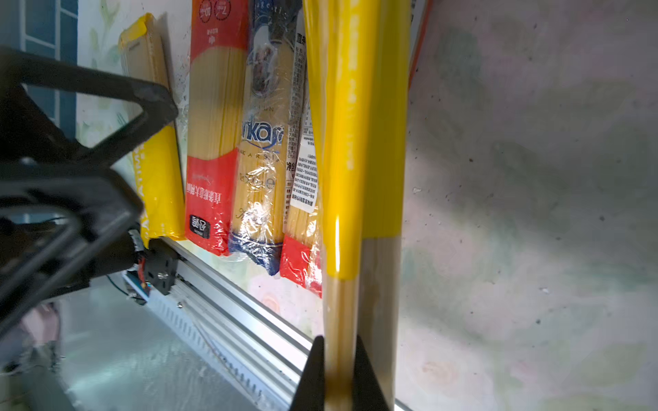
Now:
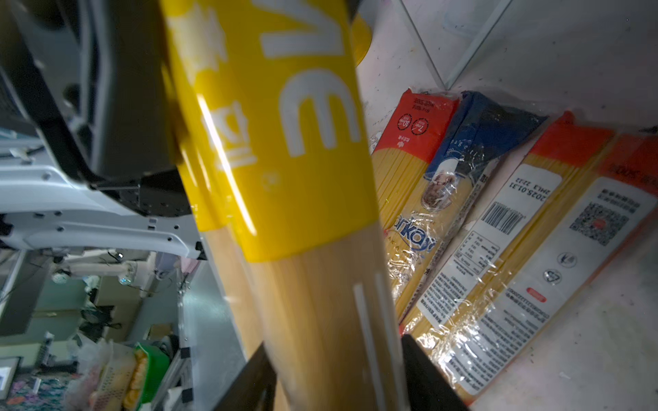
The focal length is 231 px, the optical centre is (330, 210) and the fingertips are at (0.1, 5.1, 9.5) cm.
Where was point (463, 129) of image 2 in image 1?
out of view
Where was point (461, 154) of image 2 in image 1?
[268, 17]
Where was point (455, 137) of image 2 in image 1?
[256, 1]
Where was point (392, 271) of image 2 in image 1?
[254, 183]
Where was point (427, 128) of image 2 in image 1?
[231, 7]
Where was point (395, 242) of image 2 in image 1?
[246, 151]
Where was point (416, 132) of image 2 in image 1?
[221, 17]
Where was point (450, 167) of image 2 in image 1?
[264, 37]
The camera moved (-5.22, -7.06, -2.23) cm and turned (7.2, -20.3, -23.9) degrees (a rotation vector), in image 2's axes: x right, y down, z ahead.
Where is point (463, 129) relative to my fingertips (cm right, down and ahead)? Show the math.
Same point in image 1: out of view, so can't triangulate
Depth by eye ~ 23.9 cm
Right of the camera ~ 13.7 cm
Down from the camera ~ -7.9 cm
From the fingertips = (right, down, depth) - fingertips = (13.7, -7.9, 23.9) - (0.1, 5.1, 9.5) = (13.6, -13.0, 14.4) cm
Between the fingers? no
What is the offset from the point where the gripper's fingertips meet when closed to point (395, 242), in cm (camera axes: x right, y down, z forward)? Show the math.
Same point in image 1: (246, 151)
Lens distortion: small, but non-square pixels can throw off triangulation
Depth by eye ~ 26.7 cm
Right of the camera ~ 7.5 cm
Down from the camera ~ 3.4 cm
From the fingertips = (right, down, depth) - fingertips = (7.5, 3.4, 26.7) - (0.1, 5.1, 9.5) = (7.4, -1.7, 17.2) cm
Between the fingers? no
